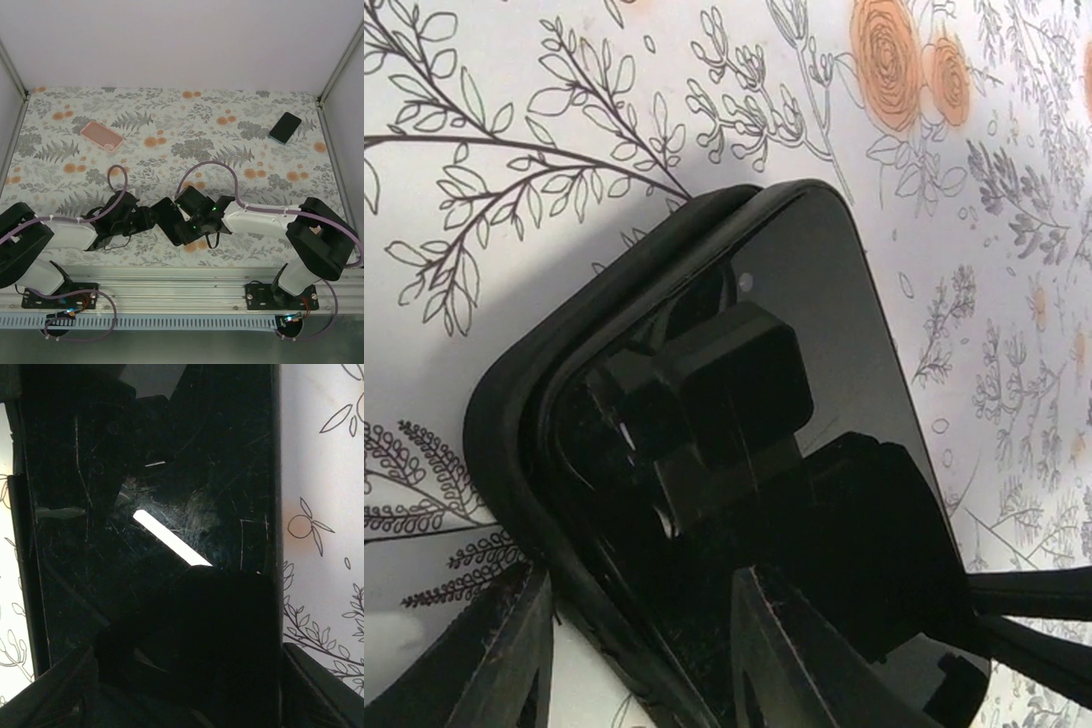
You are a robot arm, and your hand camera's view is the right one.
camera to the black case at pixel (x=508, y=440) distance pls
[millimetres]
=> About 83 mm.
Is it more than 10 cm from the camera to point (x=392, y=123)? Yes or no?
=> No
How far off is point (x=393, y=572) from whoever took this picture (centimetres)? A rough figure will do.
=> 8 cm from the camera.
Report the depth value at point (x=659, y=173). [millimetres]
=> About 117 mm from the camera.
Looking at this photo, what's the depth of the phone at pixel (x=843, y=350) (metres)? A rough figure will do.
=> That's 0.13 m.
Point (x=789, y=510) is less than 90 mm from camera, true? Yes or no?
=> No
